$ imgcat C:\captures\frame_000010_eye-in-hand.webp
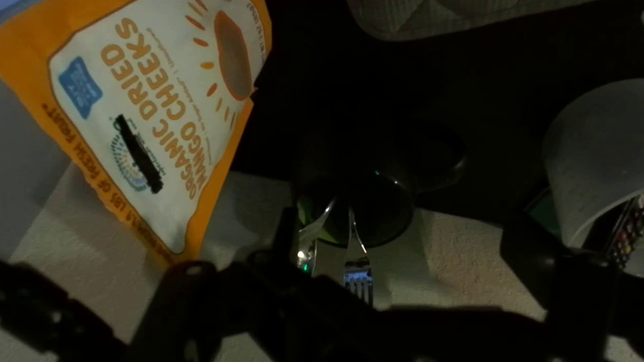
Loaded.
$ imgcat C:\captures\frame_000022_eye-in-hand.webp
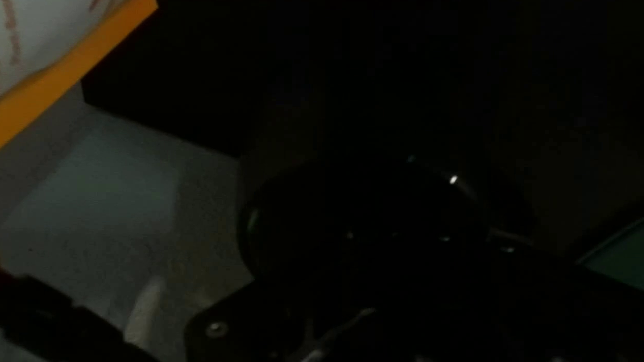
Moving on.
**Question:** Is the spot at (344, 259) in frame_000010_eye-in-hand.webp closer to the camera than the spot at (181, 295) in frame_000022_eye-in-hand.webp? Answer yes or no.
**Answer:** no

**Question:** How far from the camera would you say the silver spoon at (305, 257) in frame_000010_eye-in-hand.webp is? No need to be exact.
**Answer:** 0.28 metres

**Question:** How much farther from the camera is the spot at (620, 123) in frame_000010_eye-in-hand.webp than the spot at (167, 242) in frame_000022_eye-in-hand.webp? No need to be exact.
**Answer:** 0.04 metres

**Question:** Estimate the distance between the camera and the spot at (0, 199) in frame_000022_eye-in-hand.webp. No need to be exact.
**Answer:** 0.21 metres

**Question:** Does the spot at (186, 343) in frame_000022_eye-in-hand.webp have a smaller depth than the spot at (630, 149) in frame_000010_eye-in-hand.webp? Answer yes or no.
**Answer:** yes

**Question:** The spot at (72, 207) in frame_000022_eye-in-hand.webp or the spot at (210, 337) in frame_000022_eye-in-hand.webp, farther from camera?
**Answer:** the spot at (72, 207) in frame_000022_eye-in-hand.webp

